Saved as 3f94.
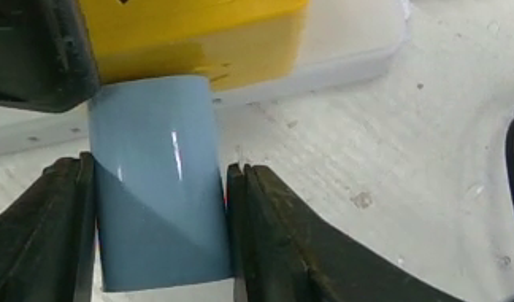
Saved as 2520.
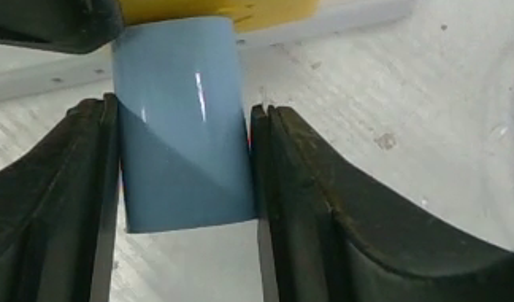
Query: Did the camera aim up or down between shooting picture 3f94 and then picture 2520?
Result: down
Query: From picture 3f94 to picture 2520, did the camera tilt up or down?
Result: down
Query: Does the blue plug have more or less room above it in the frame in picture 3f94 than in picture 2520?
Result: more
